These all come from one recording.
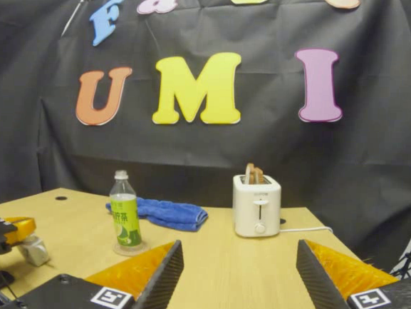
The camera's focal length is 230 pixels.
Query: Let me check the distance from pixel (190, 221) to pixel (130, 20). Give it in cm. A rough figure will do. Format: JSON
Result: {"answer_cm": 114}
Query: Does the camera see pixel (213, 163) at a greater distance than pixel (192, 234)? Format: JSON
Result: {"answer": true}
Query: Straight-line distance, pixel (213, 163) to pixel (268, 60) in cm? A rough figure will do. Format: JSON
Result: {"answer_cm": 50}
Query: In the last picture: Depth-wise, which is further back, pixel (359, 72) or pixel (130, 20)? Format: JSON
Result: {"answer": "pixel (130, 20)"}
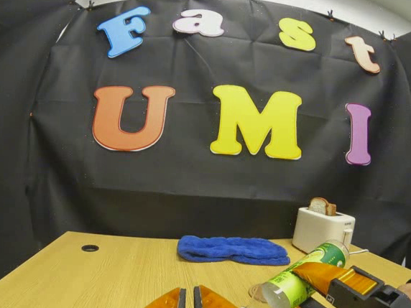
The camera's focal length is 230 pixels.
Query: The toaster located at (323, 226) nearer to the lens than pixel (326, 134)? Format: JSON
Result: {"answer": true}
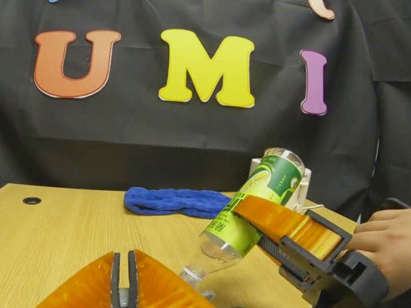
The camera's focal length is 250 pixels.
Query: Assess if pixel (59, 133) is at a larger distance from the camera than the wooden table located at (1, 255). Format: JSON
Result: {"answer": true}
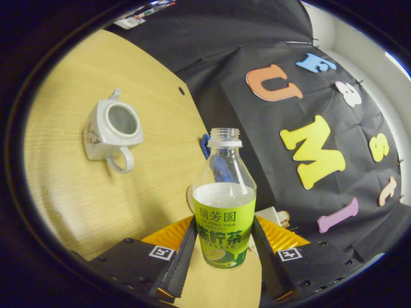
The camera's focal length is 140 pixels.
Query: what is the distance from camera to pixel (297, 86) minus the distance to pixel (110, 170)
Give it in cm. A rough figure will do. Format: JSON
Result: {"answer_cm": 45}
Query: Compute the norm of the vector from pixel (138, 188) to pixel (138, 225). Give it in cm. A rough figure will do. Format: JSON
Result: {"answer_cm": 7}
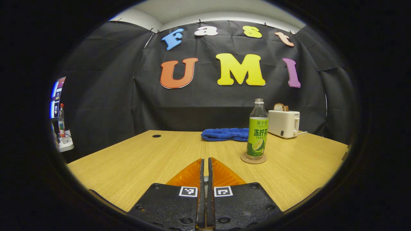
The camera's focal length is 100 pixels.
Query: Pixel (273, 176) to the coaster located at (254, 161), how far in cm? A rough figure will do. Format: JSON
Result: {"answer_cm": 9}
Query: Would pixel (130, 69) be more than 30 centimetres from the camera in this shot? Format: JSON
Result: {"answer": true}
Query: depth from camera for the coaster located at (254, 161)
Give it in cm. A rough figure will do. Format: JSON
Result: {"answer_cm": 24}
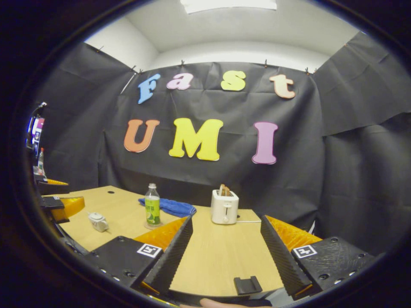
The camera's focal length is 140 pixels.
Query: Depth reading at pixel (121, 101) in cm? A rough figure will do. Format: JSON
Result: {"answer_cm": 121}
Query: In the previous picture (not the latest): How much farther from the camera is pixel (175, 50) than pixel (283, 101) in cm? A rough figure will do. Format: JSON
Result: {"answer_cm": 14}
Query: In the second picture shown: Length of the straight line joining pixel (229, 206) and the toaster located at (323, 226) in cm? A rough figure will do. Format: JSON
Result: {"answer_cm": 32}
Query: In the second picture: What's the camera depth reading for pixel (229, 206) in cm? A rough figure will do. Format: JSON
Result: {"answer_cm": 74}
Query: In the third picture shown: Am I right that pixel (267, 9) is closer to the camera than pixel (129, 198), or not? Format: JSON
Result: {"answer": false}
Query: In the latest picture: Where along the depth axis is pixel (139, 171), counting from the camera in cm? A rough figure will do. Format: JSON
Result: {"answer_cm": 99}
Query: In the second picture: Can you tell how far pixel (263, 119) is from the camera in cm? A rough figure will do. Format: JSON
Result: {"answer_cm": 81}
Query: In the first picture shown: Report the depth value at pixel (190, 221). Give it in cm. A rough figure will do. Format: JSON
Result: {"answer_cm": 67}
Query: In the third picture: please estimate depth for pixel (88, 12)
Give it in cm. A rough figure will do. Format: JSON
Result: {"answer_cm": 66}
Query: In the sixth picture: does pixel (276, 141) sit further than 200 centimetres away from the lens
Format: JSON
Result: {"answer": false}
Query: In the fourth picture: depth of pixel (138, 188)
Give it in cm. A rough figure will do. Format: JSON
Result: {"answer_cm": 20}
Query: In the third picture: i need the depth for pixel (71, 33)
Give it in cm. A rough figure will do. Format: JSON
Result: {"answer_cm": 64}
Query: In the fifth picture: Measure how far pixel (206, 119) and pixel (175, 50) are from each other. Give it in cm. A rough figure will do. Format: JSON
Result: {"answer_cm": 73}
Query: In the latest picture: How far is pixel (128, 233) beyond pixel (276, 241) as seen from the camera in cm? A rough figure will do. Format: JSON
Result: {"answer_cm": 30}
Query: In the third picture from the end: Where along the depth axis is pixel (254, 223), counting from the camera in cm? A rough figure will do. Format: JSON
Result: {"answer_cm": 12}
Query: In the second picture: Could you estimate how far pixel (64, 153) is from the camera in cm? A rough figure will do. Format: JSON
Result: {"answer_cm": 72}
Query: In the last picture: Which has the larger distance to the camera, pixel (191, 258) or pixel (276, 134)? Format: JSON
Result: {"answer": "pixel (276, 134)"}
